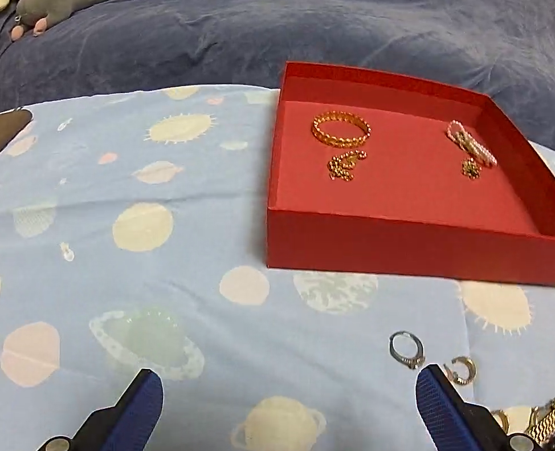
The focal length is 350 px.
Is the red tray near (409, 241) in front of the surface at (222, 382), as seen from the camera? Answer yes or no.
No.

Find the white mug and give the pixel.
Not in frame.

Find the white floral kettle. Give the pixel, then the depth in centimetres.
No white floral kettle visible.

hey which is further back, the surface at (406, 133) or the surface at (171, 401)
The surface at (406, 133).

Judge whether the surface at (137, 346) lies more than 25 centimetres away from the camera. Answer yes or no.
No.

